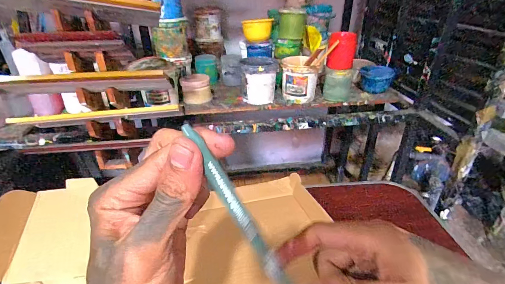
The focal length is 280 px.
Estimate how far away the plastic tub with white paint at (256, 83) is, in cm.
91.4
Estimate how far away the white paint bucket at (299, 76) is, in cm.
91.6
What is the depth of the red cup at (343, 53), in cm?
85.2
